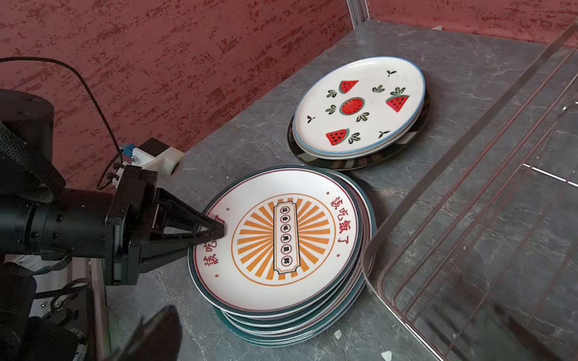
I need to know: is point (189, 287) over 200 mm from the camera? Yes
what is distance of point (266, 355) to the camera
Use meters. I'd estimate 0.313 m.
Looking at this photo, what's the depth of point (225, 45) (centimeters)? 63.3 cm from the camera.
